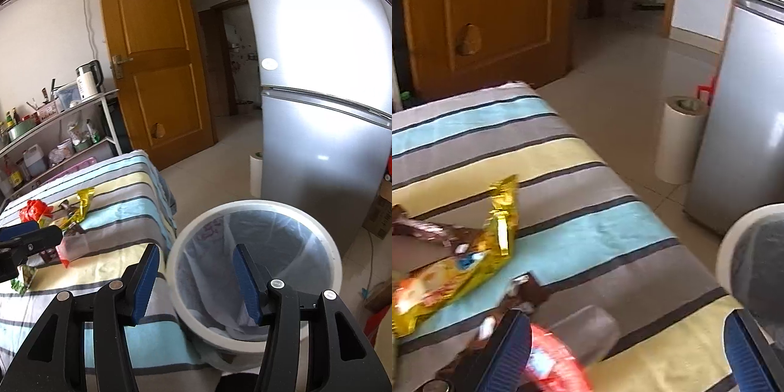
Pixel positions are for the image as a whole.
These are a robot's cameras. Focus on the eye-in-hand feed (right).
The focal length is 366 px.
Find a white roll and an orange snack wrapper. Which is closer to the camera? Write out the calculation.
White roll: at (682, 137), depth: about 102.5 cm
Orange snack wrapper: at (432, 288), depth: about 18.4 cm
Comparison: 18.4 < 102.5
Closer to the camera: orange snack wrapper
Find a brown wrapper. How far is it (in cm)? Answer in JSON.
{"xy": [427, 229], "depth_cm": 21.0}
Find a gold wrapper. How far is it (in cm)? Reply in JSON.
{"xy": [502, 220], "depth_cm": 22.0}
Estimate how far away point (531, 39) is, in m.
1.364
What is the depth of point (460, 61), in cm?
112.6
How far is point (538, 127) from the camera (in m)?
0.352
